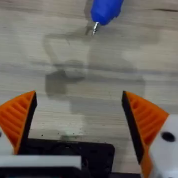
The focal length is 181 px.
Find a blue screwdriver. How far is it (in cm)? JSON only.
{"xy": [105, 9], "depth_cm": 28.7}
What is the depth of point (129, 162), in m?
0.412
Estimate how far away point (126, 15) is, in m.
0.331
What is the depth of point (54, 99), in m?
0.363
